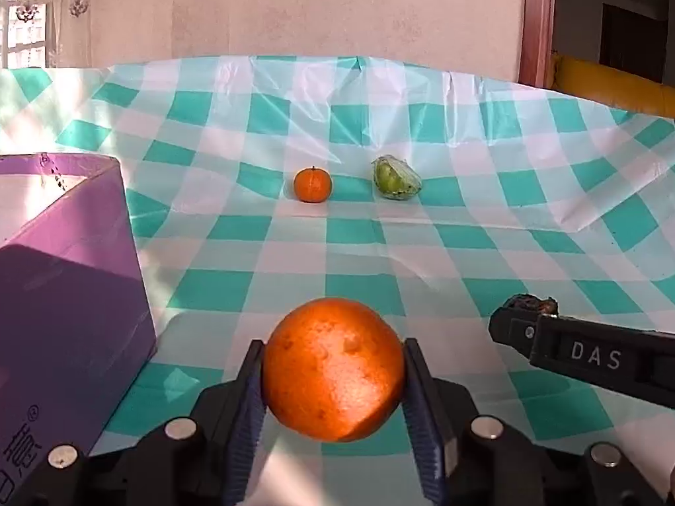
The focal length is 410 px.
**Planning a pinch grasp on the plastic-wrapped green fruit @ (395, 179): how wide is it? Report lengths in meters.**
0.06 meters.

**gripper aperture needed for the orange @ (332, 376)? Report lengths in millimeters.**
38 millimeters.

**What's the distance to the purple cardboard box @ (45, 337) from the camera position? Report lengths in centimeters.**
13 centimeters.

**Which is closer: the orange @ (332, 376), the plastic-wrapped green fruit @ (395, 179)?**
The orange.

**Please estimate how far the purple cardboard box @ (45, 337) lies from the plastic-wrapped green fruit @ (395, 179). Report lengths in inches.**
16 inches.

